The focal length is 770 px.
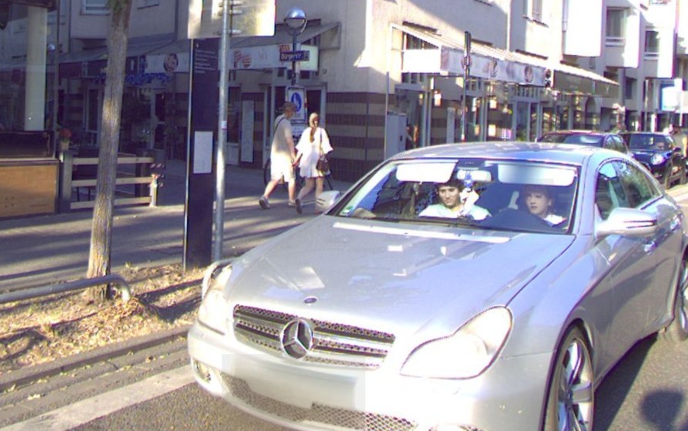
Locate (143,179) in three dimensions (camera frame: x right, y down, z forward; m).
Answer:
(-3.05, -0.51, 11.56)

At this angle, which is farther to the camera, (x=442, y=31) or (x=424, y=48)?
(x=442, y=31)

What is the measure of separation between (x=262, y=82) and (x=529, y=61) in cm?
742

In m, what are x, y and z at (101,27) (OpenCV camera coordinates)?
(-8.70, -6.49, 26.43)

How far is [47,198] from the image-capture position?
9880 mm

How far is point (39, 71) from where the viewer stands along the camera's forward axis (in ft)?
31.9

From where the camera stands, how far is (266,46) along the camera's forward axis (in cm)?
1801

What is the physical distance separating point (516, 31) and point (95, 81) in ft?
49.0

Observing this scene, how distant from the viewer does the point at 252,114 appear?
2060cm

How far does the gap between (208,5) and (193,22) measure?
0.74 ft

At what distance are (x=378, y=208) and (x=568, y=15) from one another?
2676cm

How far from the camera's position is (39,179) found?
973cm

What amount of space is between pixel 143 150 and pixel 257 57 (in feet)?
23.3

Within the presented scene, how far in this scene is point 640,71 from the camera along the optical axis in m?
40.3

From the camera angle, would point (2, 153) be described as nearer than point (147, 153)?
Yes

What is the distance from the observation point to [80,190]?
36.4ft

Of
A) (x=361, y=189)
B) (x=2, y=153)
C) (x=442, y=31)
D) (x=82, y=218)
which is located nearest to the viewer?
(x=361, y=189)

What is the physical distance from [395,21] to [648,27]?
27.6 meters

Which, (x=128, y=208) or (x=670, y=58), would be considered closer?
(x=128, y=208)

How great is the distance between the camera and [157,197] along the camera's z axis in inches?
461

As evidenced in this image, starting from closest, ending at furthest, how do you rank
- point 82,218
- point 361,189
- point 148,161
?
point 361,189
point 82,218
point 148,161

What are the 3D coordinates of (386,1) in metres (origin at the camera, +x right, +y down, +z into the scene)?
(0.97, -4.71, 17.84)

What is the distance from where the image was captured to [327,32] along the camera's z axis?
18.4 metres
